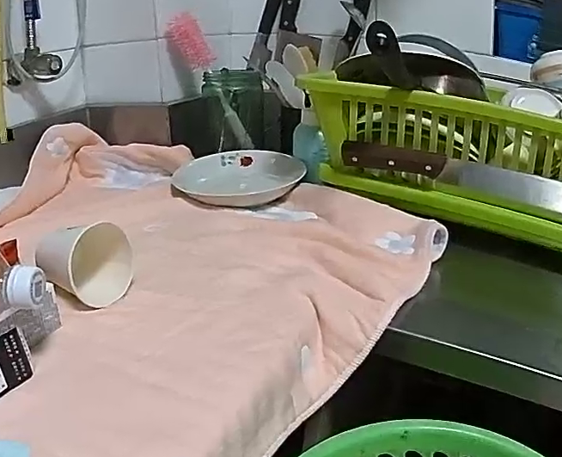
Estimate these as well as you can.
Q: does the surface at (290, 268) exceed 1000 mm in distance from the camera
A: no
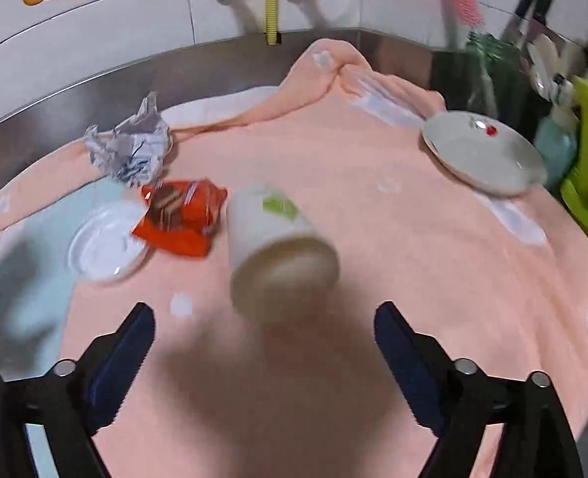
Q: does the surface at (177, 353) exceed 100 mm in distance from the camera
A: yes
